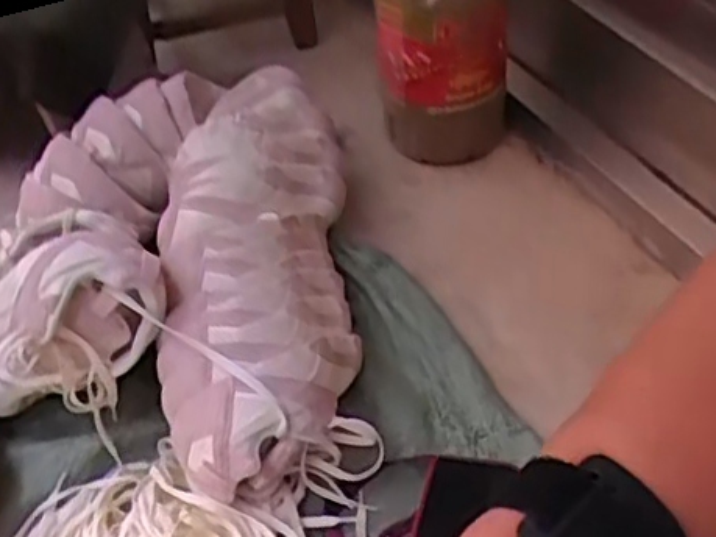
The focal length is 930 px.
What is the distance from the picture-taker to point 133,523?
78.7 centimetres

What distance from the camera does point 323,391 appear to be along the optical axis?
0.823 metres

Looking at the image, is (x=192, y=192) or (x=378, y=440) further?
(x=192, y=192)

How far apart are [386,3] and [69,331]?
0.521m

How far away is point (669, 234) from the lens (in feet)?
3.564

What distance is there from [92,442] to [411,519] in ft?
0.985

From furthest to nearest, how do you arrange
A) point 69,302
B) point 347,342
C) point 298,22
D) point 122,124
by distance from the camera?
point 298,22 > point 122,124 > point 347,342 > point 69,302

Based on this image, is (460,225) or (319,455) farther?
(460,225)

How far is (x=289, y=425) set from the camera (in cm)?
78.2

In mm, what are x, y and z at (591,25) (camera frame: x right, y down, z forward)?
(297, -308, 1174)

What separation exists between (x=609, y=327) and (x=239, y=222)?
0.412 metres

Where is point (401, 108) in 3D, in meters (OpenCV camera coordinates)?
(0.054, -0.196, 1.146)

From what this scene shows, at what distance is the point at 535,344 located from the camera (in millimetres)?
979

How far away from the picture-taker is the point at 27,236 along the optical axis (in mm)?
860

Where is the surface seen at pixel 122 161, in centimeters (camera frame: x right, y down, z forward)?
(-24.9, -11.3, 100.4)

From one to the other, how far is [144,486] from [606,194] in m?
0.654

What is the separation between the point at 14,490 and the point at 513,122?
2.444ft

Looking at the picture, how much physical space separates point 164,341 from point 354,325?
21.5 centimetres

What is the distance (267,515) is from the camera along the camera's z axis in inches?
31.81

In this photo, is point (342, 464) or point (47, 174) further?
point (47, 174)

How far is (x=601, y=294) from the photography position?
3.379 feet

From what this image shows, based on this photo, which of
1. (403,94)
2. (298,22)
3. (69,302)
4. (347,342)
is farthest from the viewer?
(298,22)

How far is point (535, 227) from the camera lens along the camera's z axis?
1.112 m
